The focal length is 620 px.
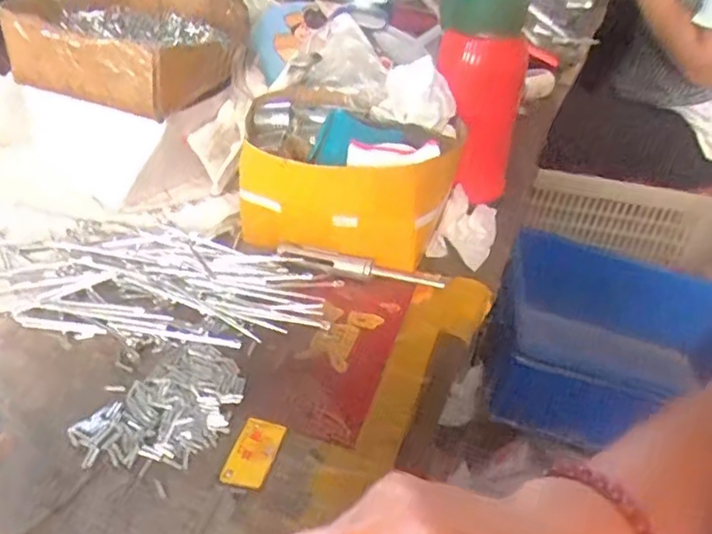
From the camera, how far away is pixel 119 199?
21.93 inches

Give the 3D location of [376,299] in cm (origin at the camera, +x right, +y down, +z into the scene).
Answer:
(1.5, 2.4, 46.8)

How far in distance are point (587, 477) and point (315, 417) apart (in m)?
0.161

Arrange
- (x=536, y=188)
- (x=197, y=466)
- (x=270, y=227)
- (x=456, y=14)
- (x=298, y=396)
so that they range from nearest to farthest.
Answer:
(x=197, y=466)
(x=298, y=396)
(x=270, y=227)
(x=456, y=14)
(x=536, y=188)

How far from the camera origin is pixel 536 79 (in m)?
0.848

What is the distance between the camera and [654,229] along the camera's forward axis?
4.283 feet

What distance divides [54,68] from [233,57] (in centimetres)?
14.3

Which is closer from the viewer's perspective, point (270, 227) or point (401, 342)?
point (401, 342)

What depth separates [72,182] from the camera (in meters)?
0.574

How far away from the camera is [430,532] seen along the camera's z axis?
0.728 feet

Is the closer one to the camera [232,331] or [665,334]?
[232,331]

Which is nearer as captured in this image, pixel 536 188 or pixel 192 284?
pixel 192 284

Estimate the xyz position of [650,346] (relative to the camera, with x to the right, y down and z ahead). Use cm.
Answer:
(51.0, 13.8, 106.7)

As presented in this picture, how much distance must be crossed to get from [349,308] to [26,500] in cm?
23.6

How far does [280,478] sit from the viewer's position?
0.340 meters

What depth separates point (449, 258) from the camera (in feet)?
1.679

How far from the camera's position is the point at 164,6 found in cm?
62.4

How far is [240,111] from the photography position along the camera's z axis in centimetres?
54.9

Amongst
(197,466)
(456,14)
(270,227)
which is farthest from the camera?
(456,14)

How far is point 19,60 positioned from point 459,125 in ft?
1.201

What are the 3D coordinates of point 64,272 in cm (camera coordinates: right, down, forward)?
(-21.9, 0.4, 46.2)

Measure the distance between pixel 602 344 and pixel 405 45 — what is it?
0.641 meters

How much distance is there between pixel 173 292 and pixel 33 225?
15.9 centimetres
